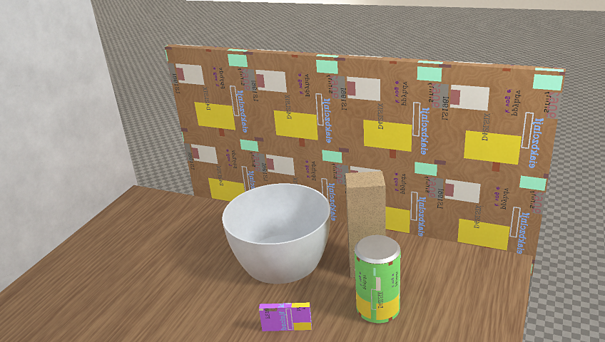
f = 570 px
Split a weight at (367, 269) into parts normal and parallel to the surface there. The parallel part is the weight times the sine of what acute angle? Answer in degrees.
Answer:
~90 deg
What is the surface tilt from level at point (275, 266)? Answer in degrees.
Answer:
~77 deg
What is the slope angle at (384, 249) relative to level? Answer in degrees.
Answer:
~0 deg
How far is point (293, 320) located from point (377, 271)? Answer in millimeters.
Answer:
~150 millimeters
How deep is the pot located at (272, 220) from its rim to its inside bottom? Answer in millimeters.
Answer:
~97 millimeters
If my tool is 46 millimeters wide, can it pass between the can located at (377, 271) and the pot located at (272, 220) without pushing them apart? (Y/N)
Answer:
Y
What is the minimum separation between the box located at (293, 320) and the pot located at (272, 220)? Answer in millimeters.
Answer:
~78 millimeters
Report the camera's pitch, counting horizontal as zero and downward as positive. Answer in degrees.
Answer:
~30 deg
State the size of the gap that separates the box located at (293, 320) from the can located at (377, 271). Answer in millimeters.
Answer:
~73 millimeters
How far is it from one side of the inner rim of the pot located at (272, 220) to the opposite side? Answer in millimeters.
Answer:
~177 millimeters
